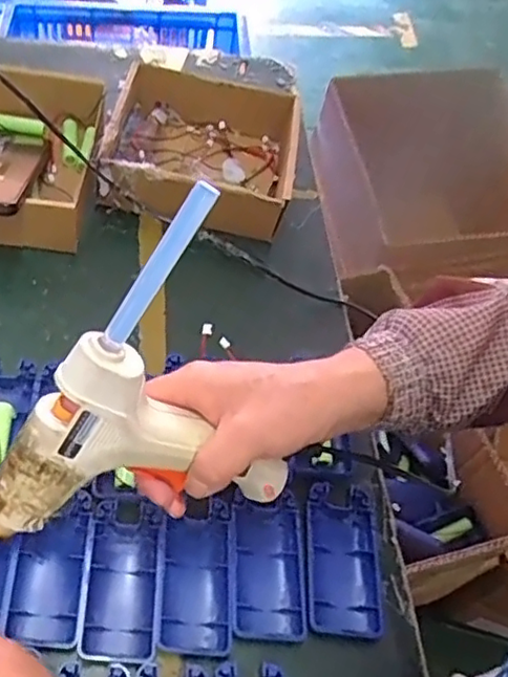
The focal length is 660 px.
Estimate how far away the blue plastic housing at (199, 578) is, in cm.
41.6
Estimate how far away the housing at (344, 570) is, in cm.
43.1
